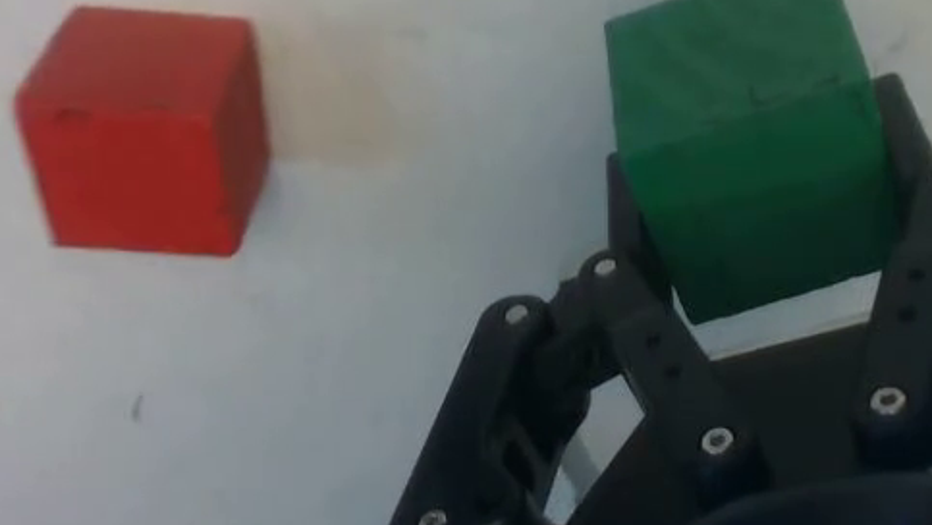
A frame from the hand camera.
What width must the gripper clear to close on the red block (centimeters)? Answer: Roughly 7.0 centimetres
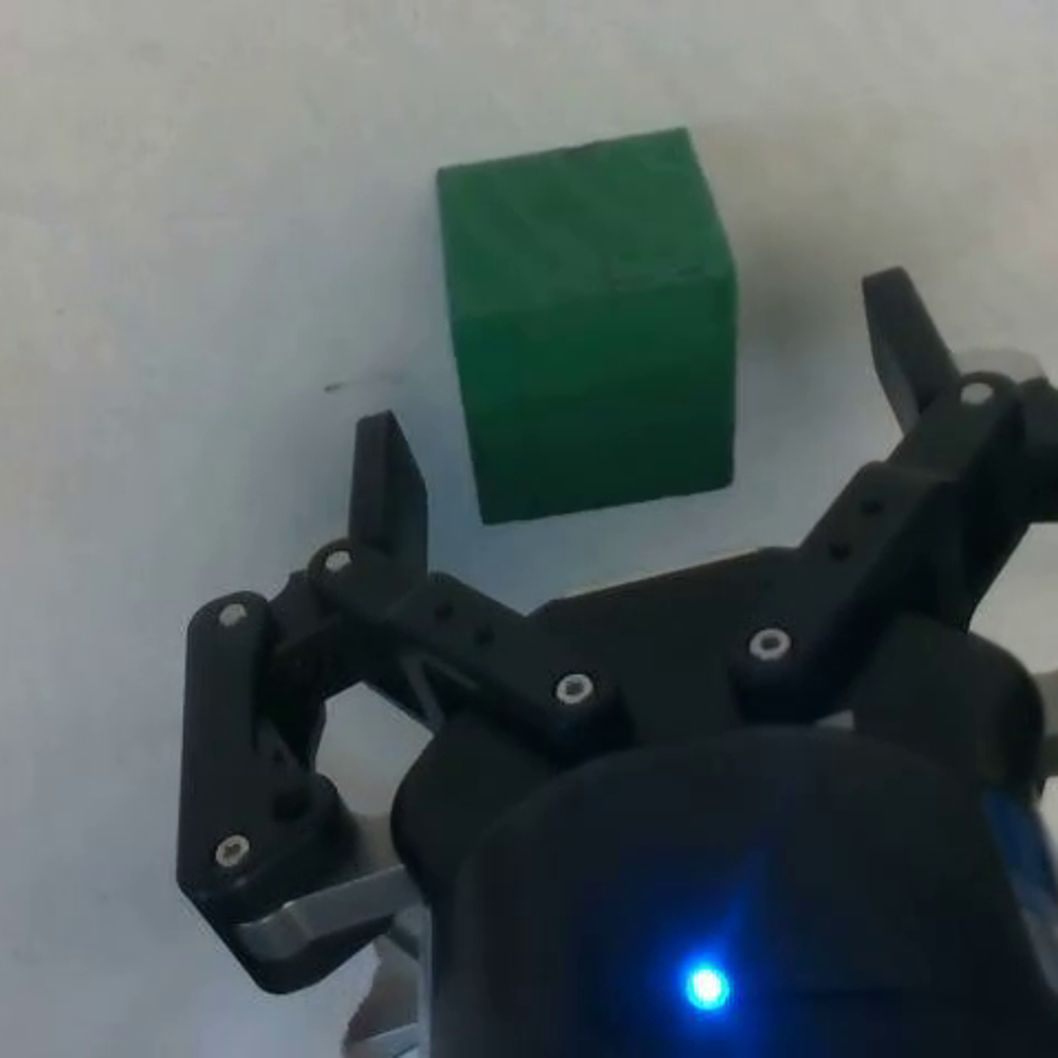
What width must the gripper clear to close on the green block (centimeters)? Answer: Roughly 4.7 centimetres
